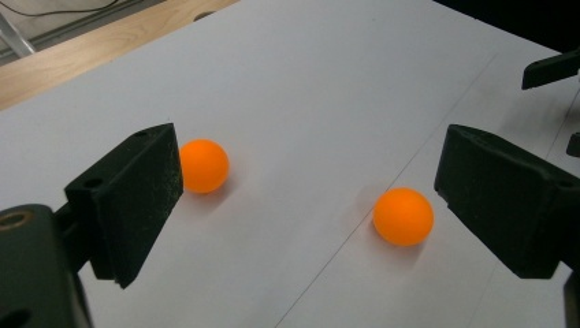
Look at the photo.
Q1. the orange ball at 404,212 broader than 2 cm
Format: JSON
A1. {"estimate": true}

